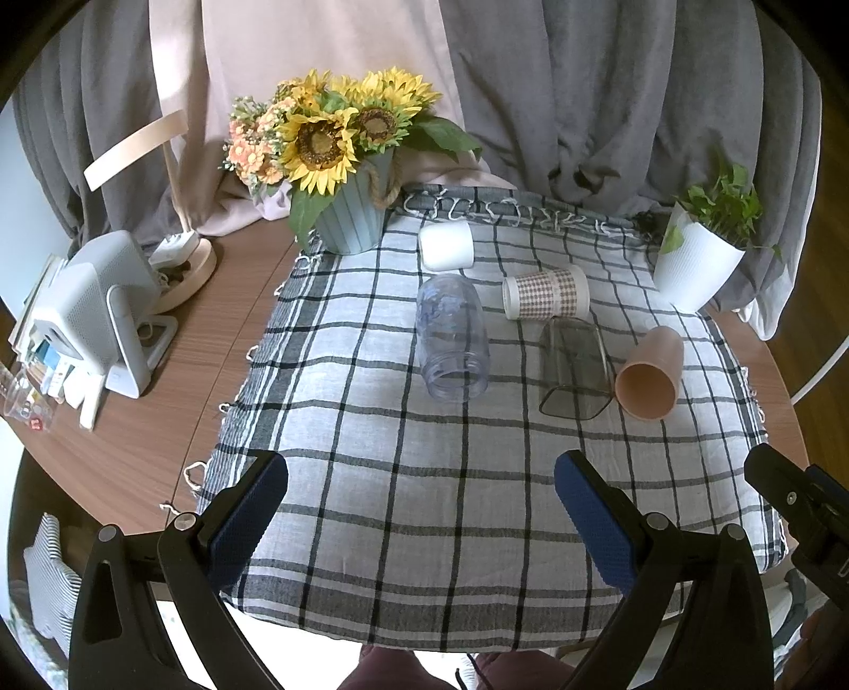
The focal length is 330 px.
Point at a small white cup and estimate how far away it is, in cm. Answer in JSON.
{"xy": [446, 245], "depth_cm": 39.9}
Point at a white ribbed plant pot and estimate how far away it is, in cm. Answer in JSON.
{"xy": [691, 274], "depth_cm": 35.8}
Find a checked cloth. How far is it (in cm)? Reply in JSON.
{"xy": [419, 528], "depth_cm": 24.7}
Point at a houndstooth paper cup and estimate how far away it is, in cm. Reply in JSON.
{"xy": [544, 295], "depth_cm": 34.4}
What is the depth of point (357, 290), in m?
0.418
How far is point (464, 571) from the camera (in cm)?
22.4
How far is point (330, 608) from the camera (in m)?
0.202
